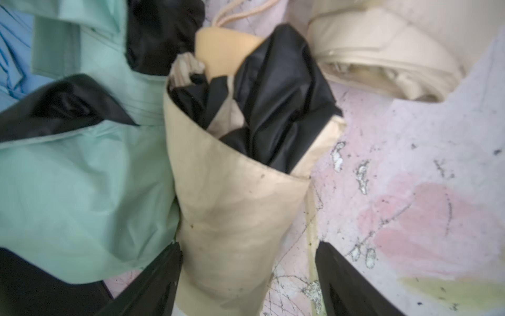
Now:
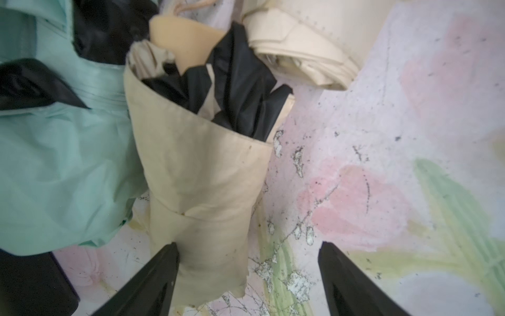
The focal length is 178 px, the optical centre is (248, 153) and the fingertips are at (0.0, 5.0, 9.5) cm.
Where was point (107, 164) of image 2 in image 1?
[159, 185]
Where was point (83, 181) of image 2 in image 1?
[136, 205]
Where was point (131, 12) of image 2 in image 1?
[181, 14]
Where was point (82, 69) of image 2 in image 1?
[132, 83]
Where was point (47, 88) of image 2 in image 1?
[97, 106]
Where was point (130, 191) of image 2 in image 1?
[178, 214]
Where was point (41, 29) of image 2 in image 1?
[86, 39]
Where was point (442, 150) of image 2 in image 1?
out of view
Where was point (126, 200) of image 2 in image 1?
[176, 225]
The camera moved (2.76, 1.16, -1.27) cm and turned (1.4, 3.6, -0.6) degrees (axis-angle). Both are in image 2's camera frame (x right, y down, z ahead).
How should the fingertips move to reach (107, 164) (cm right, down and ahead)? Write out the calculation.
In image 1: (159, 185)
Lens distortion: small
With the camera's turn undone = (159, 185) rotated by (-1.4, -3.6, 0.6) degrees = (144, 190)
Parallax in x = 144 - 107 = 37 px
Pixels from centre = 144 - 248 = -104 px
Depth = (focal length × move right - pixels from centre × move ahead) / parallax = (178 × 2.76 - (-104) × (-1.27)) / 37 = (491.28 - 132.08) / 37 = 359.2 / 37 = 9.7 cm
Right of the camera = (x - centre x) × depth / focal length = (107 - 248) × 9.7 / 178 = -7.7 cm
Down from the camera = (y - centre y) × depth / focal length = (164 - 153) × 9.7 / 178 = 0.6 cm
Offset = (right, down, depth) - fingertips = (-7.7, 0.6, 9.7) - (0.0, 5.0, 9.5) = (-7.7, -4.4, 0.2) cm
If I closed now, would that point be between the fingertips? no
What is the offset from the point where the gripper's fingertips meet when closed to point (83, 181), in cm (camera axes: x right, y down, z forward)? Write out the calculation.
In image 1: (136, 205)
Lens distortion: small
With the camera's turn undone = (136, 205) rotated by (-1.4, -3.6, 0.6) degrees = (118, 211)
Parallax in x = 118 - 83 = 35 px
Pixels from centre = 118 - 248 = -130 px
Depth = (focal length × move right - pixels from centre × move ahead) / parallax = (178 × 2.76 - (-130) × (-1.27)) / 35 = (491.28 - 165.1) / 35 = 326.18 / 35 = 9.3 cm
Right of the camera ≈ -8.7 cm
Down from the camera ≈ 1.3 cm
Offset = (right, down, depth) - fingertips = (-8.7, 1.3, 9.3) - (0.0, 5.0, 9.5) = (-8.7, -3.7, -0.2) cm
If I closed now, would that point be between the fingertips? no
